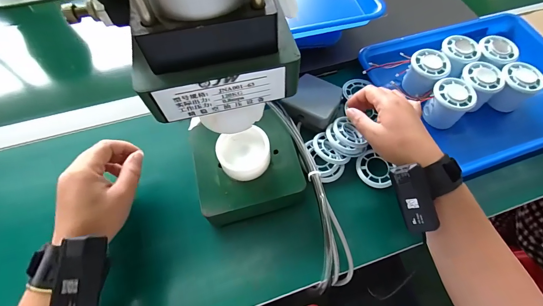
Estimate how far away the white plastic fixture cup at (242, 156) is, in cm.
34.3
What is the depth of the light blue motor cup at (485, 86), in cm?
43.5
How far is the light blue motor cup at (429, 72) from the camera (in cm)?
44.3
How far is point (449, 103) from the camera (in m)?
0.40
